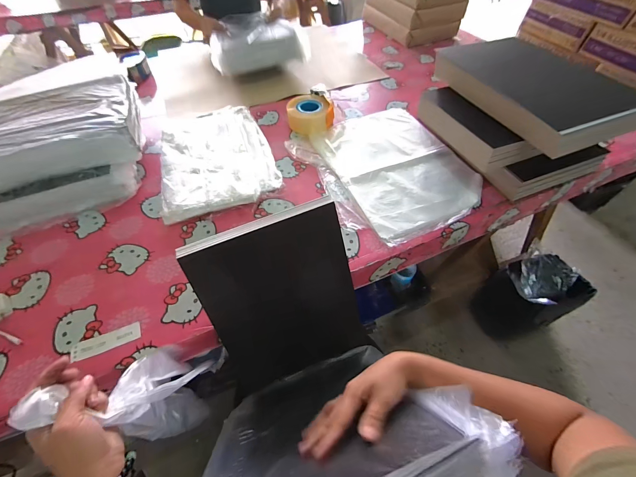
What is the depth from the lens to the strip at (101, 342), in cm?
47.8
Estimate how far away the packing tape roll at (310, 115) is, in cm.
83.1
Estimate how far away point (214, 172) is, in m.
0.699
